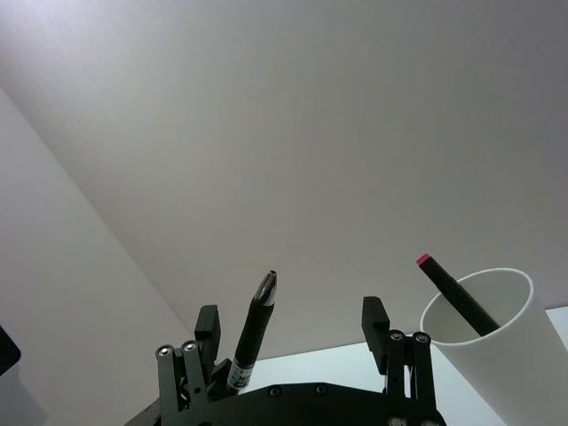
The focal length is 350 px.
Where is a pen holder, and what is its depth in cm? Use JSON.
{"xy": [516, 366], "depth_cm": 22.7}
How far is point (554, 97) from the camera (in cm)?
28.6
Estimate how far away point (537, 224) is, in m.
0.339
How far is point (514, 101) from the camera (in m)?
0.303
